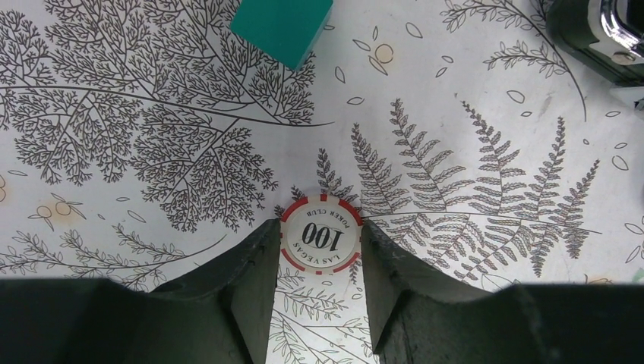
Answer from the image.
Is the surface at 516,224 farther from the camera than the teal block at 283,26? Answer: Yep.
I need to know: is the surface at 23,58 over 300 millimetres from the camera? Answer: Nope.
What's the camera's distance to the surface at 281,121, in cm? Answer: 13.8 centimetres.
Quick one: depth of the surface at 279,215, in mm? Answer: 151 millimetres.
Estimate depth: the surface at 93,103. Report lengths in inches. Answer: 5.3 inches.
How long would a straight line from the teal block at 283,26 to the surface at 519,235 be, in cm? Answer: 14.0 centimetres.
